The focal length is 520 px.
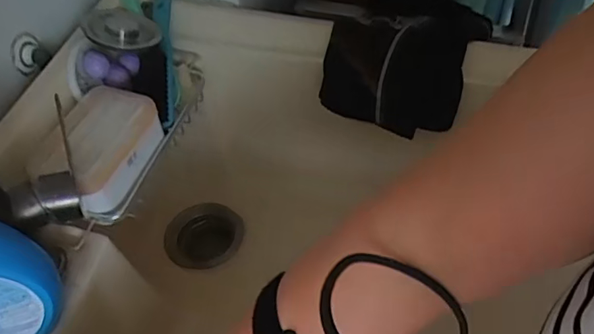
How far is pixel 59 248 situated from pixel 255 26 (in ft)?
1.14

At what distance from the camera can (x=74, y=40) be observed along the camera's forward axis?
582mm

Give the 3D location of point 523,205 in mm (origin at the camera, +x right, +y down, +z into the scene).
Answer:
(105, 18, 234)

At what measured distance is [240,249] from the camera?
2.405 ft

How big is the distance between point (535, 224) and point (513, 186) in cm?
2.2

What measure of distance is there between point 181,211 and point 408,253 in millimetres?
550

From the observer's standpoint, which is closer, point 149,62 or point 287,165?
point 149,62

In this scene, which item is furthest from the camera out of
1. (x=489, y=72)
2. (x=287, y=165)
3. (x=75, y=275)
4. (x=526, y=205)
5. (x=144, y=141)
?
(x=287, y=165)

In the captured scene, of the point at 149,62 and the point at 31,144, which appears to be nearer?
the point at 31,144

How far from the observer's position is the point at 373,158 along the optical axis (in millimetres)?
711

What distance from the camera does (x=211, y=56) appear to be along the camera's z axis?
0.68 metres

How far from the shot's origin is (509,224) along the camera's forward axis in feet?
0.79

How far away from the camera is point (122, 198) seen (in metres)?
0.53

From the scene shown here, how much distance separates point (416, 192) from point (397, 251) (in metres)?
0.04

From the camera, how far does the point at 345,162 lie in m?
0.73

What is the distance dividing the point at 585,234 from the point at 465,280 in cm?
6.6

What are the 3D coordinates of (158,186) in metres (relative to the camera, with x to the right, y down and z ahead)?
(-0.197, 0.028, 0.759)

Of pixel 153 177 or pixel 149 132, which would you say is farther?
pixel 153 177

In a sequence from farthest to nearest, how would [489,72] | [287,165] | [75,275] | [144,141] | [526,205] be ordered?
[287,165] → [489,72] → [144,141] → [75,275] → [526,205]

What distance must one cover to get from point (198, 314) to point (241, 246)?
0.361ft

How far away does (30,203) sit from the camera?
0.43m

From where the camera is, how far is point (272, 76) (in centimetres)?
67.0

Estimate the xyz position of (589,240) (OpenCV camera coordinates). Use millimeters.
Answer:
(136, 34, 231)
